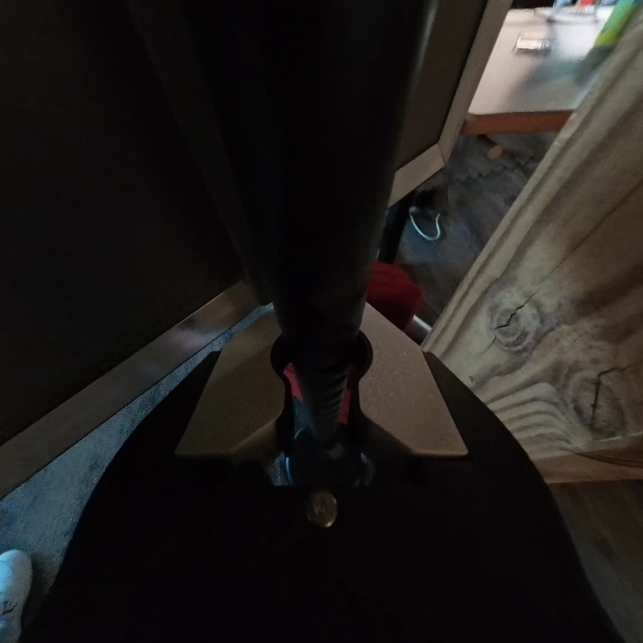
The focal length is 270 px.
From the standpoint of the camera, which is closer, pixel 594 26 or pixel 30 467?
pixel 30 467

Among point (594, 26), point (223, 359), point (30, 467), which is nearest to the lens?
point (223, 359)

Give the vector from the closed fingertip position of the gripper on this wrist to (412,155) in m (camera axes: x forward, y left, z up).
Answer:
(0.021, -0.058, 0.092)

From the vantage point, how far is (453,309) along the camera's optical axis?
28.2 centimetres

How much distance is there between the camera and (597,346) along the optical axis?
0.147 metres

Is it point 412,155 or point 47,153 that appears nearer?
point 47,153

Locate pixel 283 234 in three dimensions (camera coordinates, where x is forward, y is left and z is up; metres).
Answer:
(0.053, 0.007, 0.017)

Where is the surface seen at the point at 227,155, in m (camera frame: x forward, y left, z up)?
(0.054, 0.019, 0.033)

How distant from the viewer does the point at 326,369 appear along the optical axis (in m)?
0.103

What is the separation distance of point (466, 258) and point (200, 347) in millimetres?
1414

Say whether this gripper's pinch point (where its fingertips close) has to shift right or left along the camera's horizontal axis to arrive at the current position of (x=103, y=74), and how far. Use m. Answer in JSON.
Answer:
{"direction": "left", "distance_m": 0.061}

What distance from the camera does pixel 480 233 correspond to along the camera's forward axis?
1391 millimetres

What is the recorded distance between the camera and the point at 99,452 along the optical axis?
85.2cm

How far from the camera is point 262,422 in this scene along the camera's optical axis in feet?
0.227

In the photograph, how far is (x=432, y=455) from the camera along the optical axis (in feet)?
0.205

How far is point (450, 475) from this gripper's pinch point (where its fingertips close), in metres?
0.109

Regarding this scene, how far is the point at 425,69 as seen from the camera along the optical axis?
0.465 feet

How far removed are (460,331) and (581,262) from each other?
130mm

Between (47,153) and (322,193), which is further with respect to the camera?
(47,153)

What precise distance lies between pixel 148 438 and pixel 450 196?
73.25 inches

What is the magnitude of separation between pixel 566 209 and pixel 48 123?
229 millimetres

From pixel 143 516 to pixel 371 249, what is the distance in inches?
2.79

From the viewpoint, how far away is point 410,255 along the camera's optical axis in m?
1.316

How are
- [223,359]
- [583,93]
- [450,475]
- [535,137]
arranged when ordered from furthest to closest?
[535,137]
[583,93]
[223,359]
[450,475]

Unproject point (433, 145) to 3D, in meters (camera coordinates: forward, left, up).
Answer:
(0.182, -0.076, 0.118)

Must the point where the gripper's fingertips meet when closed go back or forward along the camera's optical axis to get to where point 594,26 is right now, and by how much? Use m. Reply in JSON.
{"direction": "forward", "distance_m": 0.610}

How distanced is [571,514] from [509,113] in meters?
1.017
